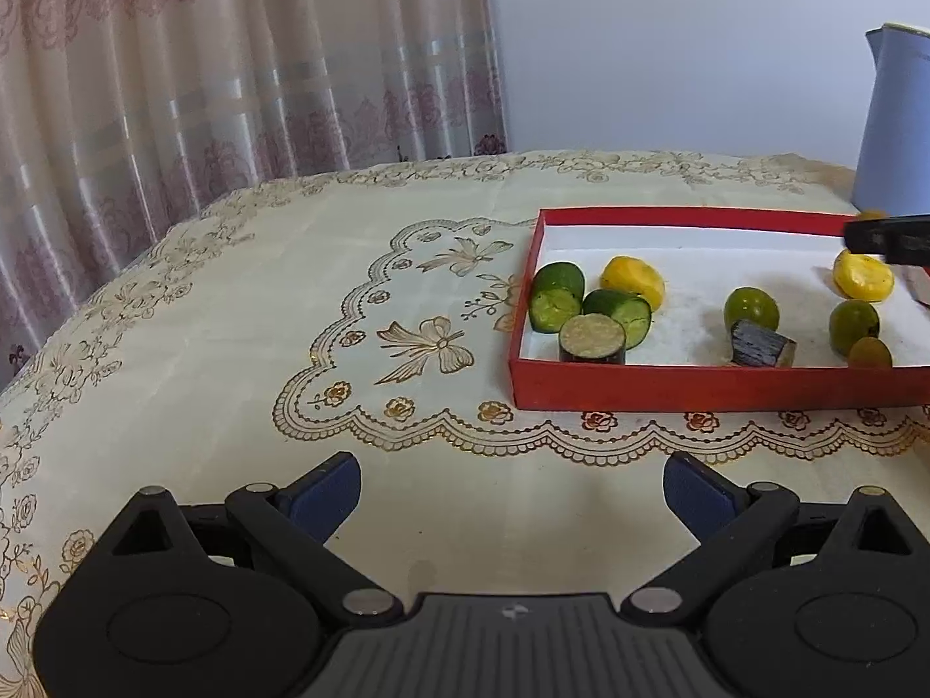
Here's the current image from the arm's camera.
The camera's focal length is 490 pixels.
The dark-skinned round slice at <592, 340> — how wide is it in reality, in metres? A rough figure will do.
0.03 m
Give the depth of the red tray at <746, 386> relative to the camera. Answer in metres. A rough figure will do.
0.22 m
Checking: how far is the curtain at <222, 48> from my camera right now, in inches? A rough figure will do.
25 in
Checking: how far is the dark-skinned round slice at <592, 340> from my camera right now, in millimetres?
236 mm
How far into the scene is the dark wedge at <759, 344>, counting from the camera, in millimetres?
222 mm
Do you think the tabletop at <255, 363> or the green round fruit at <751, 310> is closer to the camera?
the green round fruit
